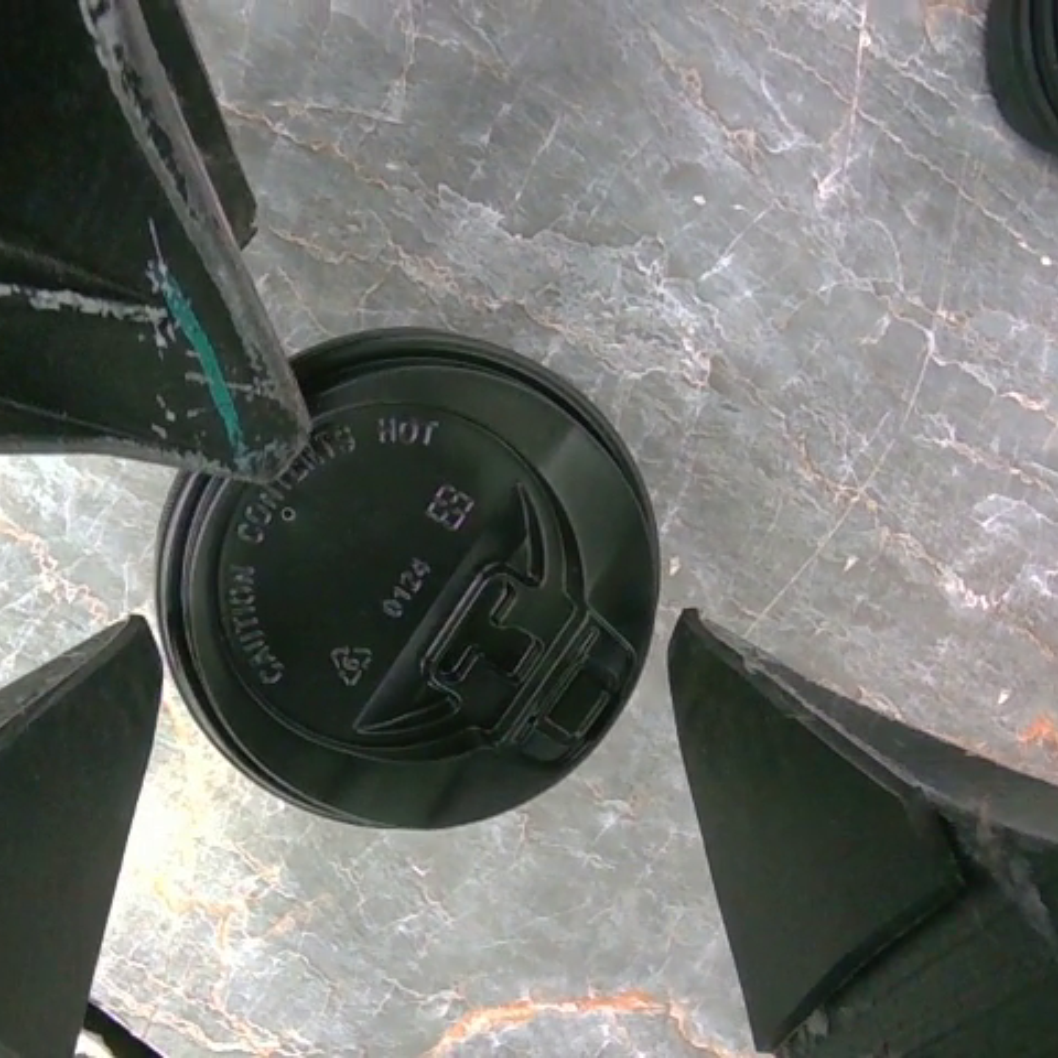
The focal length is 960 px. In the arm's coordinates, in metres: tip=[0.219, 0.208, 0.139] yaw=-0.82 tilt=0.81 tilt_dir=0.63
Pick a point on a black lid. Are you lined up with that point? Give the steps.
Black lid: at (411, 594)
Where the gripper would land, going straight down: (405, 626)
Error right in the image ≈ 0.001 m
Error up in the image ≈ 0.006 m
Image right, in the arm's axes = (cos(yaw), sin(yaw)) = (cos(-0.82), sin(-0.82)) = (0.682, -0.731)
Image up, in the arm's axes = (-sin(yaw), cos(yaw)) = (0.731, 0.682)
Move = error right · image right + error up · image up = 0.001 · (0.682, -0.731) + 0.006 · (0.731, 0.682) = (0.005, 0.003) m
Target = tip + move = (0.219, 0.208) + (0.005, 0.003) = (0.224, 0.211) m
Length of the move = √(0.005² + 0.003²) = 0.006 m
Lined up (within 0.02 m)? 0.006 < 0.02, so yes
